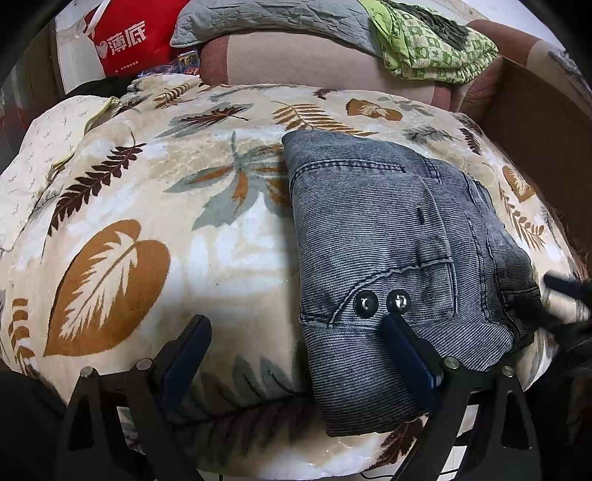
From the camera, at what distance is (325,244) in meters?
0.131

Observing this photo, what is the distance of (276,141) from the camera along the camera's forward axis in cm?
25.3

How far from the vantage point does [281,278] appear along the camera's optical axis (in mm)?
146

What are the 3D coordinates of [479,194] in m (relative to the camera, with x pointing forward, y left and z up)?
(0.166, -0.186, 0.059)

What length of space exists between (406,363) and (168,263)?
0.157 meters

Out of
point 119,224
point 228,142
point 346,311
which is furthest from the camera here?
point 228,142

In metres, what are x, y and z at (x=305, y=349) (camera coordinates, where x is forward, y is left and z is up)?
(0.121, -0.006, -0.055)

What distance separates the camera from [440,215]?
0.137 m

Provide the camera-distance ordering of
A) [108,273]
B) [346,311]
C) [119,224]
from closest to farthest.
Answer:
[346,311] → [108,273] → [119,224]

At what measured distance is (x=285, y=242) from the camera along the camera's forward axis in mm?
163

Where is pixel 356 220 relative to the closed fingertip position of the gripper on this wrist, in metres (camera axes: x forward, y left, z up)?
(0.006, -0.038, 0.055)

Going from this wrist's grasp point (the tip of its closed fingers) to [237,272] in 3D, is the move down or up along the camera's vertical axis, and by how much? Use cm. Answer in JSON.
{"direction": "up", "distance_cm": 2.2}

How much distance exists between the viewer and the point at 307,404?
10.5cm

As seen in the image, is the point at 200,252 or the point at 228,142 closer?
the point at 200,252

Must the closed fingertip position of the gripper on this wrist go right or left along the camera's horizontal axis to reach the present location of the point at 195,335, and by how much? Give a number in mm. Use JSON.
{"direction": "left", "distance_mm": 44}

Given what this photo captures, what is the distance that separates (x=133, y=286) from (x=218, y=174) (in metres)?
0.133

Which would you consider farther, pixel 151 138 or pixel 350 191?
pixel 151 138

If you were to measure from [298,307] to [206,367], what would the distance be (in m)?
0.066

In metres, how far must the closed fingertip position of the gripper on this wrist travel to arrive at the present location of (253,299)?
0.027

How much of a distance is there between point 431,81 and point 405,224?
26.49 inches

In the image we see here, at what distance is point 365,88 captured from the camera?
1.611 feet

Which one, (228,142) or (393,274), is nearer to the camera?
(393,274)

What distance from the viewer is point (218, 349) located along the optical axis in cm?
11.7

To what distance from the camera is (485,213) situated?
15.4 centimetres

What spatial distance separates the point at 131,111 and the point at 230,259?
1.274ft

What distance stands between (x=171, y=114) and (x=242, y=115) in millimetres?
151

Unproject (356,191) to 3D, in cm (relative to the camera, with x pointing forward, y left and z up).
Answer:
(14.8, -4.2, 4.3)
